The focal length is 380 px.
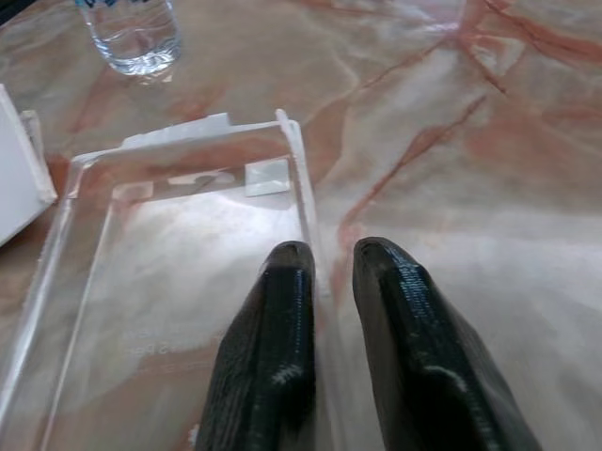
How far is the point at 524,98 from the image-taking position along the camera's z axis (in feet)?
0.628

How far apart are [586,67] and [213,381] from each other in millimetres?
242

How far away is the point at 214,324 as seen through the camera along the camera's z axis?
0.432 feet

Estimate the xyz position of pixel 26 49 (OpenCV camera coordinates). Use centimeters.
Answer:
(-22.2, -14.3, 30.6)

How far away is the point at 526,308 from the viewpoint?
123 millimetres

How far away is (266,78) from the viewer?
0.756ft

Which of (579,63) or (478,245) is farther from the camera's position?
(579,63)

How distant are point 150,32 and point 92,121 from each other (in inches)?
2.66

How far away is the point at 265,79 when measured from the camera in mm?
230

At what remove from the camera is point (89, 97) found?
9.58 inches

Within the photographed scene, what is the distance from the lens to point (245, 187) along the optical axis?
0.564ft

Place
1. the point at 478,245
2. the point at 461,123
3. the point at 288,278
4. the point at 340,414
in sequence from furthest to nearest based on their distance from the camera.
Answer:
the point at 461,123, the point at 478,245, the point at 340,414, the point at 288,278

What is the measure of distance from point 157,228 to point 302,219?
62 mm

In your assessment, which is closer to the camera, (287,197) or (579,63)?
(287,197)

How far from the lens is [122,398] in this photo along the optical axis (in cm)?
12.0

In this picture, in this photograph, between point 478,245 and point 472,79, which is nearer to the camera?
point 478,245

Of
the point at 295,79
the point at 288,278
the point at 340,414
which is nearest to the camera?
the point at 288,278

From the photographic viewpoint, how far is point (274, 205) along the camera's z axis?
16.3cm

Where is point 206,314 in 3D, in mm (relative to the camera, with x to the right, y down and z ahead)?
(-34, 31, 135)

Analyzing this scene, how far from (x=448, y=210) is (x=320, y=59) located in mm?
138

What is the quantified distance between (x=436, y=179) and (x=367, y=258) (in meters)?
0.088

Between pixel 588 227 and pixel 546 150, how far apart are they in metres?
0.044

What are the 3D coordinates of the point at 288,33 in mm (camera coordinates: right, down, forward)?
(-10, -135, 265)
